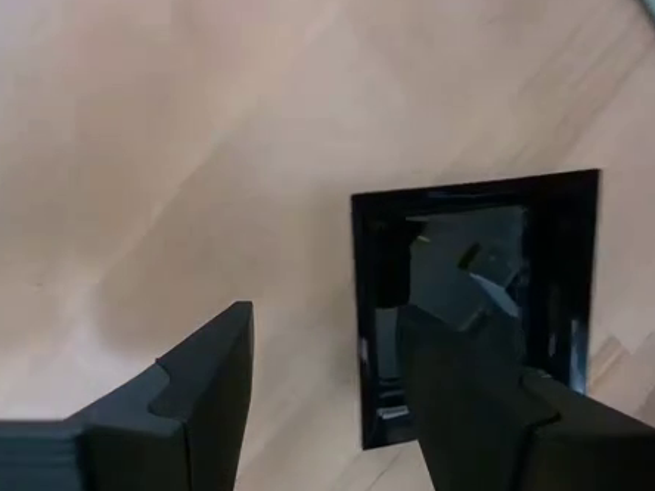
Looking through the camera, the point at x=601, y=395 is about 15.4 centimetres away.
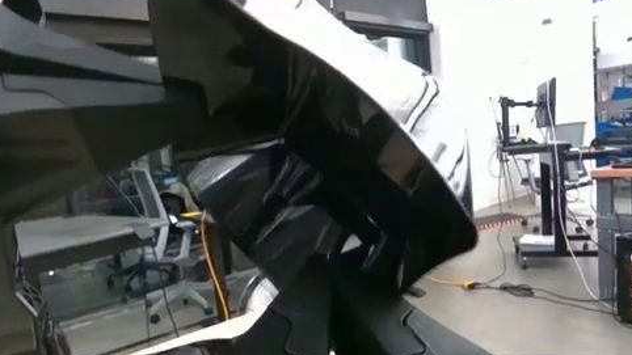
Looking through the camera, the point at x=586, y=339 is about 225.2 centimetres away.
